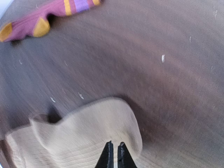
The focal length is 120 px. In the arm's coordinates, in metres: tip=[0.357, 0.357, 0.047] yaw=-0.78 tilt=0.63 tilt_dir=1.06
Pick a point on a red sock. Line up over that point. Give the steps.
Red sock: pixel (45, 15)
Spot straight below the gripper: (122, 135)
Offset right in the image ≈ -0.140 m
Offset up in the image ≈ 0.204 m
Image right, in the arm's axes = (cos(yaw), sin(yaw)) = (cos(-0.78), sin(-0.78)) = (0.711, -0.703)
Image up, in the arm's axes = (-sin(yaw), cos(yaw)) = (0.703, 0.711)
Move = offset right × image right + offset up × image up = -0.140 × (0.711, -0.703) + 0.204 × (0.703, 0.711) = (0.044, 0.243) m
New position = tip + move = (0.357, 0.357) + (0.044, 0.243) = (0.401, 0.600) m
Distance to move = √(0.044² + 0.243²) = 0.247 m
Already lined up (within 0.02 m)? 0.247 ≥ 0.02, so no
